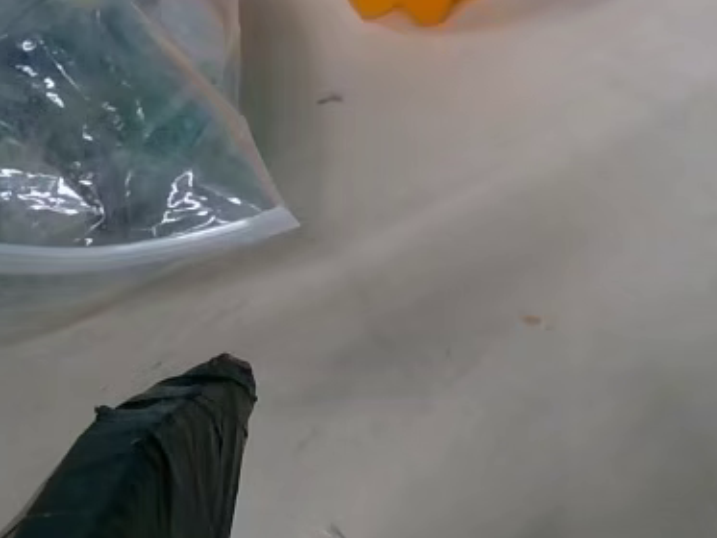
1. depth from camera for the bag @ <18, 79>
No need to be exact. Don't use digits.
twenty centimetres
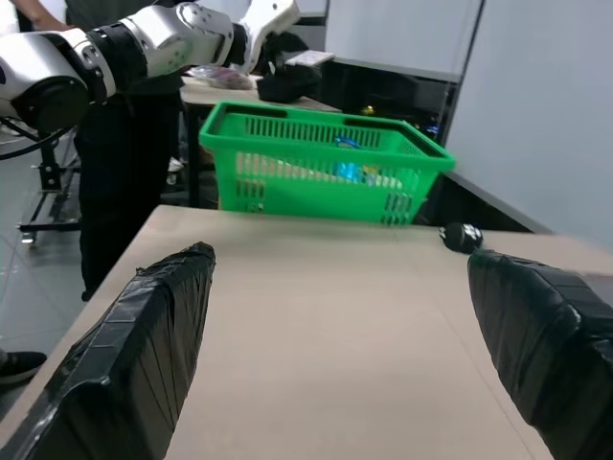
2. depth from camera for the point at <470, 262>
No need to be exact. Don't use digits.
ten centimetres
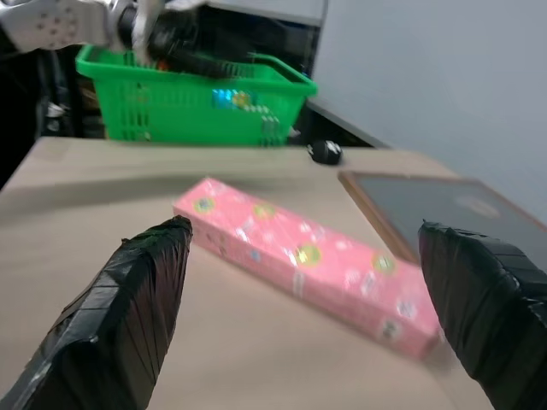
3. depth from camera for the carton @ <308, 266>
No need to be exact. Don't use digits.
twenty-nine centimetres
